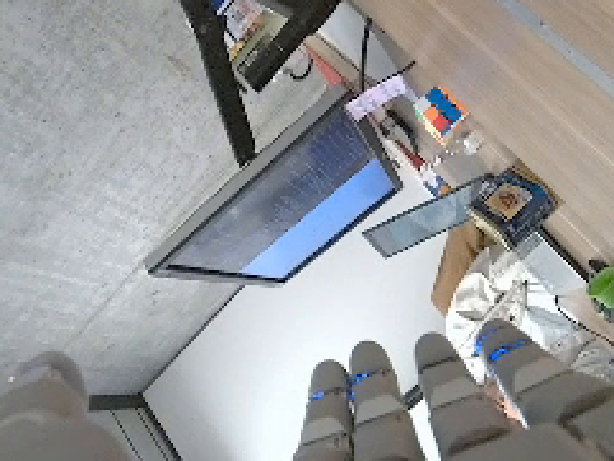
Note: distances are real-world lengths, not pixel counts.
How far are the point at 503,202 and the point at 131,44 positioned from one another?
972mm

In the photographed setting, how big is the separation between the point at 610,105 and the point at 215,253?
628 millimetres

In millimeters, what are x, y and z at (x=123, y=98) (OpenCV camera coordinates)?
(-483, -306, 1490)

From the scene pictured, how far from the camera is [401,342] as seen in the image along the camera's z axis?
7.825 feet

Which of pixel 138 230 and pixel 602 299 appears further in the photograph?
pixel 138 230

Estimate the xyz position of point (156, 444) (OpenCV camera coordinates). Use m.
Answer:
(-0.705, 0.917, 2.464)

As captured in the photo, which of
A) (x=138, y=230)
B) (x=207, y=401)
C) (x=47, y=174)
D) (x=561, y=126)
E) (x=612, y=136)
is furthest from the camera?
(x=207, y=401)

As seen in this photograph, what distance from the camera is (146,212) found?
72.70 inches

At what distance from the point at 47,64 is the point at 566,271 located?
1.14 metres

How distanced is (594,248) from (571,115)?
0.41 meters

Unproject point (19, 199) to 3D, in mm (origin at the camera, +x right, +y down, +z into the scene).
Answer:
(-761, -69, 1446)

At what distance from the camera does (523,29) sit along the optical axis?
0.45 meters

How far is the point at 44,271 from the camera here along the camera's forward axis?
5.511 ft

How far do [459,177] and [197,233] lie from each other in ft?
1.91

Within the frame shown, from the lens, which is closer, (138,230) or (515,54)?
(515,54)

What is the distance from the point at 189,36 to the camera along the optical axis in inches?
59.89

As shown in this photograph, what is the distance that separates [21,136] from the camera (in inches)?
52.72

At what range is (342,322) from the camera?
247.9cm

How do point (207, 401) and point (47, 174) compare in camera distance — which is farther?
point (207, 401)

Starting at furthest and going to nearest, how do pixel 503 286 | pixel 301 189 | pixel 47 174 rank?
1. pixel 503 286
2. pixel 47 174
3. pixel 301 189

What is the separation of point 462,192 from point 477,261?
723 mm

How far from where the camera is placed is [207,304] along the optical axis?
257.8 centimetres

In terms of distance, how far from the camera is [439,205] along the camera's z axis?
110.2 cm
